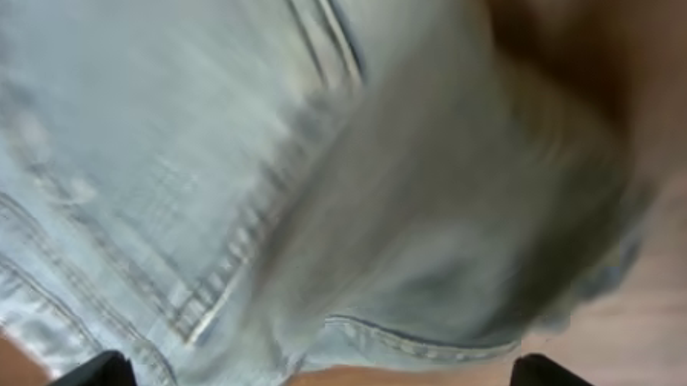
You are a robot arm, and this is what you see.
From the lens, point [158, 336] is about 26.0 centimetres away.
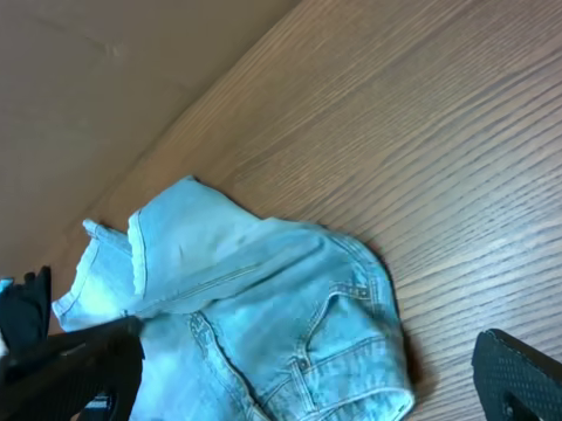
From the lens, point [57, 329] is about 73.1 centimetres away.
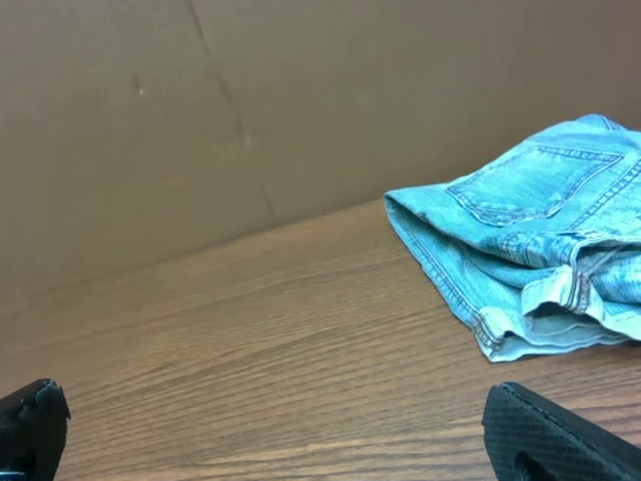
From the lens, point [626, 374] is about 29.2 centimetres away.
